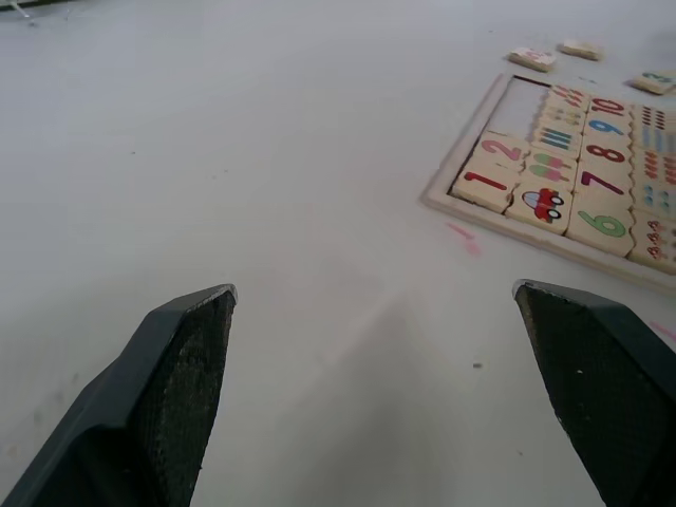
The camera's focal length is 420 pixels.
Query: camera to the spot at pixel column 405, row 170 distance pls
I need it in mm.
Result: 220 mm
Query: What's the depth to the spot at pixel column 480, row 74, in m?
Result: 0.323 m
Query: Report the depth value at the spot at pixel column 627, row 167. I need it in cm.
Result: 23.3 cm
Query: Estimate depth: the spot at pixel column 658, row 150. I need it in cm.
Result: 25.2 cm
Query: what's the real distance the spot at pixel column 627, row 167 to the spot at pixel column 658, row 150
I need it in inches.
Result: 1.6 in
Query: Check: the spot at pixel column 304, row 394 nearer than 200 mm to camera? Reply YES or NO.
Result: YES
